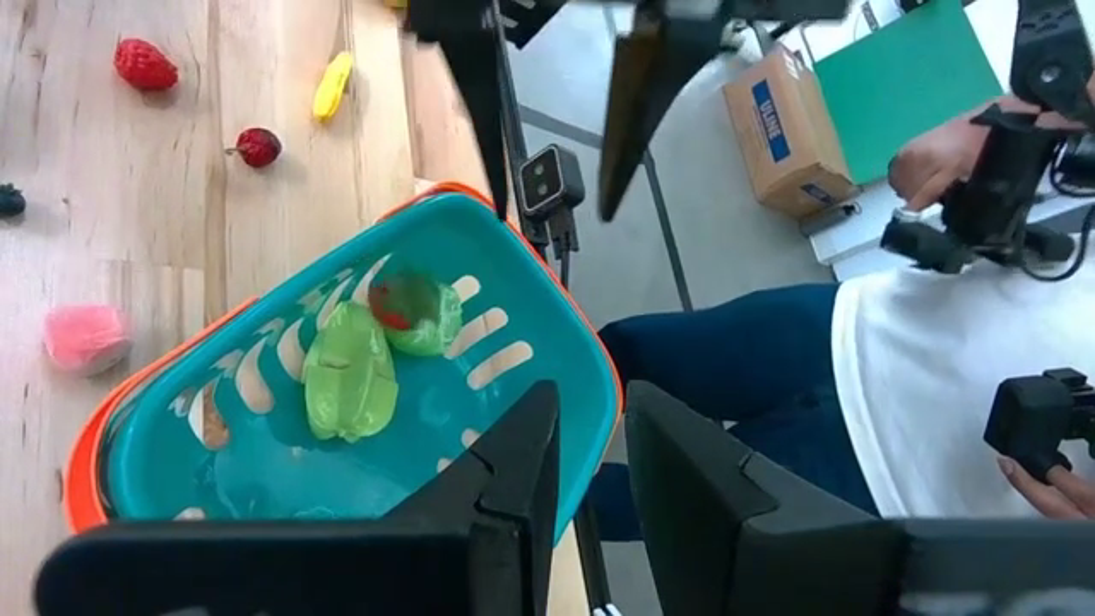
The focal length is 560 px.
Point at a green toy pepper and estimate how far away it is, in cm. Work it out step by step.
Pixel: (351, 390)
Edges: (334, 309), (359, 437)
Size in the image = sqrt((359 - 334)^2 + (437 - 309)^2) = 130 px
Physical size ≈ 6.9 cm
Distance from the camera = focal length * physical size / size in the image = 560 * 6.9 / 130 = 29.7 cm
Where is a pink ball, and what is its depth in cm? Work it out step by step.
Pixel: (89, 343)
Edges: (88, 305), (88, 375)
Size in the image = 375 - 305 = 70 px
Physical size ≈ 3.1 cm
Distance from the camera = focal length * physical size / size in the image = 560 * 3.1 / 70 = 24.8 cm
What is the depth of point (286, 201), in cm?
33.7
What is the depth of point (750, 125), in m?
3.094
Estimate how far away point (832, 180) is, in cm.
296.5
